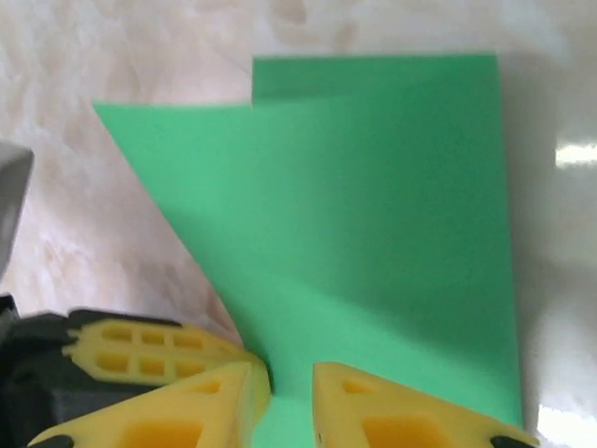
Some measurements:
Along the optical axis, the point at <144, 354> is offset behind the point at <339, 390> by 3.0 in.
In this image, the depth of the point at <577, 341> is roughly 4.1 in.
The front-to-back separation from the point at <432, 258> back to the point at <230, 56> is 1.5 in.
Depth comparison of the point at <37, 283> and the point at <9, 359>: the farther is the point at <37, 283>.
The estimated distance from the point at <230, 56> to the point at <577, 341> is 5.0 in.
